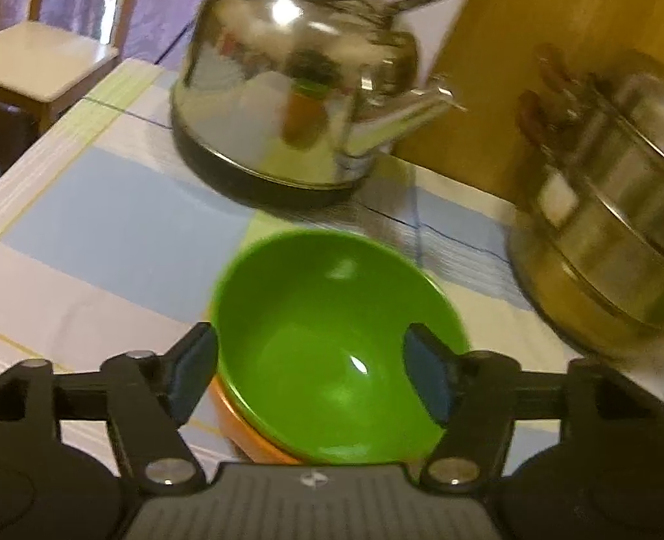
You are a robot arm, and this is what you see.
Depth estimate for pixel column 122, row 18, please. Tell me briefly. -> Roughly 119.8 centimetres.
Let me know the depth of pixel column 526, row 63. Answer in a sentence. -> Pixel column 526, row 63 sits about 51.0 centimetres away.
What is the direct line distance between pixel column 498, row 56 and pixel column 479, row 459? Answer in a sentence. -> I get 55.0 centimetres.
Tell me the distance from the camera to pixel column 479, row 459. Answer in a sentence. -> It's 6.8 centimetres away.
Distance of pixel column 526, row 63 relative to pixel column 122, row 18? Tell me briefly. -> roughly 120.7 centimetres
